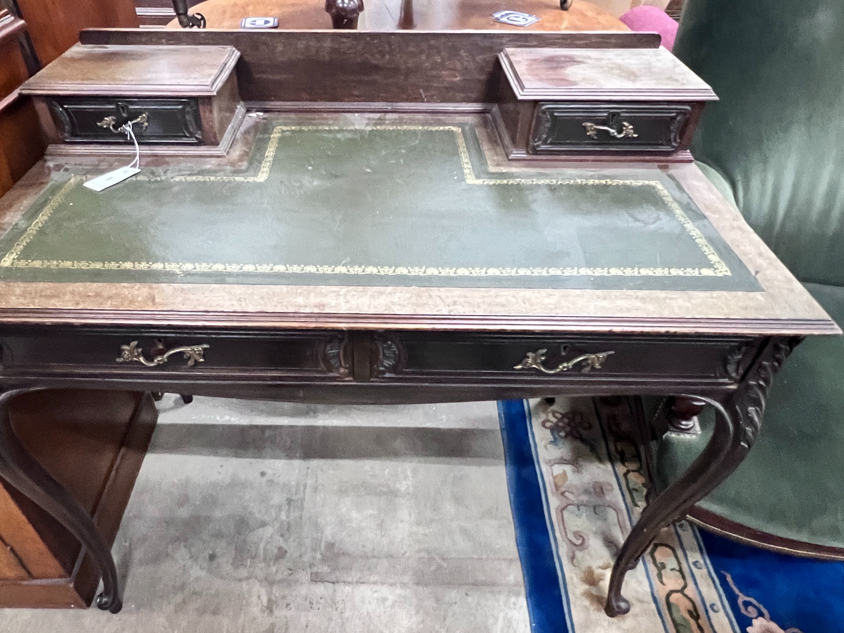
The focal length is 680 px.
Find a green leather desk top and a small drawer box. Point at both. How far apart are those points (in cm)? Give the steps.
Green leather desk top: at (373, 222), depth ≈ 87.3 cm
Small drawer box: at (139, 99), depth ≈ 97.5 cm
Offset across the image ≈ 38.7 cm
Depth offset = 97.5 - 87.3 = 10.2 cm
Total distance = sqrt(offset across the image^2 + depth offset^2) = sqrt(38.7^2 + 10.2^2) = 40.0 cm
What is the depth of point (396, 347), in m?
0.794
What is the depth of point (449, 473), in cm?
142.5
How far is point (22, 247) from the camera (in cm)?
82.7
